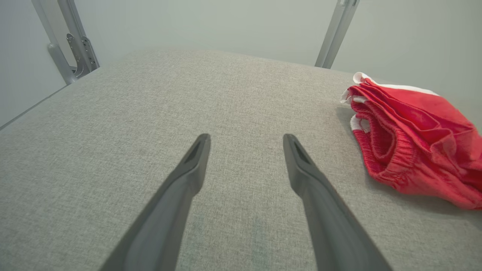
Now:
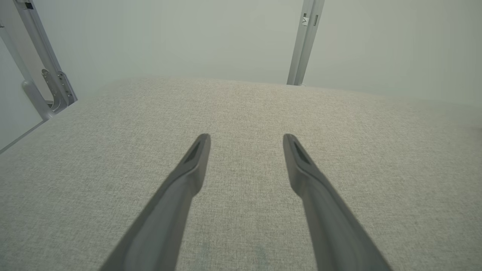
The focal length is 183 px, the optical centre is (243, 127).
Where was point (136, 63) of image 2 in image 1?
[160, 34]
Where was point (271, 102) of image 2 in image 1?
[306, 83]
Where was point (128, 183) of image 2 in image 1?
[161, 149]
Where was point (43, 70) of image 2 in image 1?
[68, 35]
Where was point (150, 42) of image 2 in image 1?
[176, 12]
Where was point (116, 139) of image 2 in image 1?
[147, 104]
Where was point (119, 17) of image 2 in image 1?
out of view
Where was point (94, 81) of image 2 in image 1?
[117, 49]
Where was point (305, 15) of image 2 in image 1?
out of view
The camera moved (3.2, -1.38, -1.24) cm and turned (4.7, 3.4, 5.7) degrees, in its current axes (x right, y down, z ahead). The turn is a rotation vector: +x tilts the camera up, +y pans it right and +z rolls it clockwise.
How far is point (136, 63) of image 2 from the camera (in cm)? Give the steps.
In image 1: (160, 34)
Lens distortion: small
Corrected for the turn = (160, 34) rotated by (-4.7, -3.4, -5.7) degrees = (142, 59)
Shift in x = 142 - 136 = 6 px, too small to triangulate
Depth ~ 74.1 cm
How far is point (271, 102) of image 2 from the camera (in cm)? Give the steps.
In image 1: (306, 83)
Lens distortion: small
Corrected for the turn = (306, 83) rotated by (-4.7, -3.4, -5.7) degrees = (289, 94)
Shift in x = 289 - 271 = 18 px
Pixels from centre = 289 - 243 = 46 px
Depth = (focal length * move right - pixels from centre * move ahead) / shift = (183 * 3.2 - 46 * (-1.24)) / 18 = (585.6 - (-57.04)) / 18 = 642.64 / 18 = 35.7 cm
